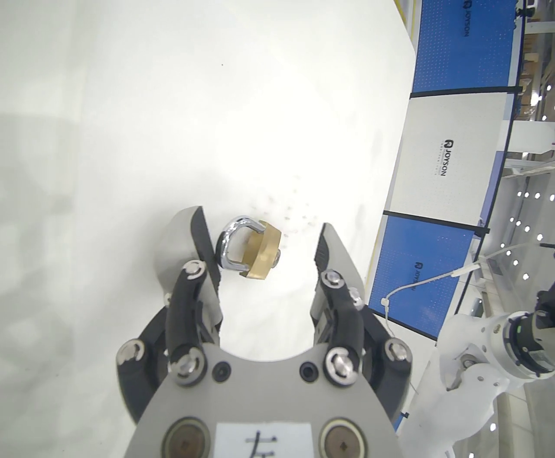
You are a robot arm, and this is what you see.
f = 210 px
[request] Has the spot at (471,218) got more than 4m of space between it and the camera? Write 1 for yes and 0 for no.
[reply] 0
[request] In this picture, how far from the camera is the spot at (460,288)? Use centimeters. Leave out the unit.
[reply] 232.2
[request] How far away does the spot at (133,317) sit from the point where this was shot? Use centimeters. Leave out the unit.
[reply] 12.0
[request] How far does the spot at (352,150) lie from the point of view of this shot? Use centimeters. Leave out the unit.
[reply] 27.3
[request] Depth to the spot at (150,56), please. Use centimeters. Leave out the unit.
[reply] 9.1
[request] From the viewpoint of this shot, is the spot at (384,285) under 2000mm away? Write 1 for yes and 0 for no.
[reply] 0
